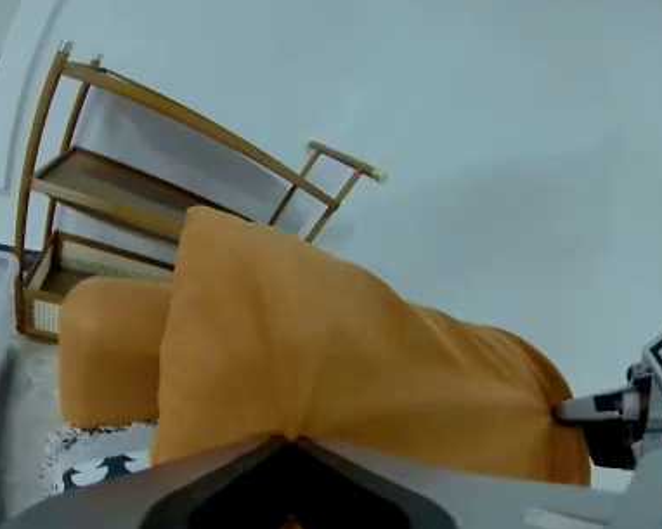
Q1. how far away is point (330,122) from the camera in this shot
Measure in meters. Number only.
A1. 0.897

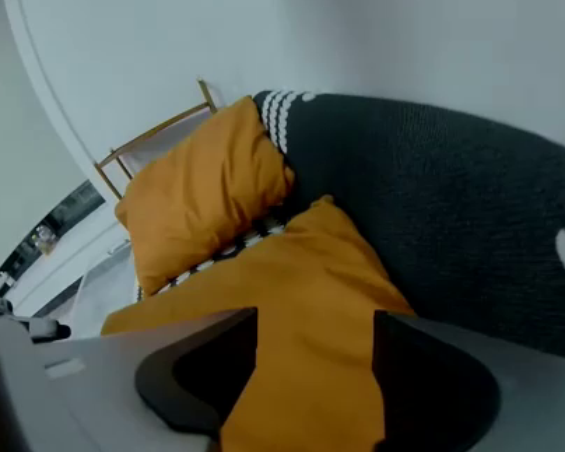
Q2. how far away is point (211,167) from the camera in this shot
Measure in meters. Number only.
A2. 0.487

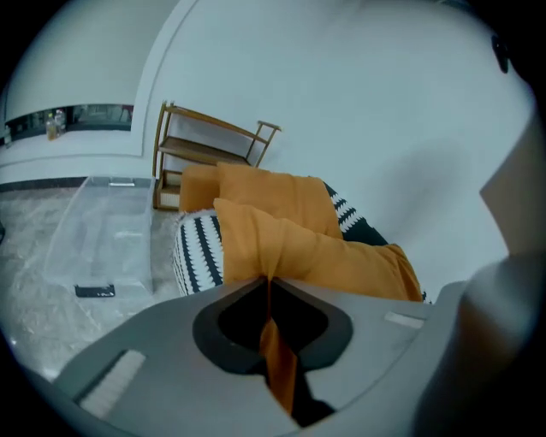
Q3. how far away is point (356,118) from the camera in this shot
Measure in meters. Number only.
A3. 0.538

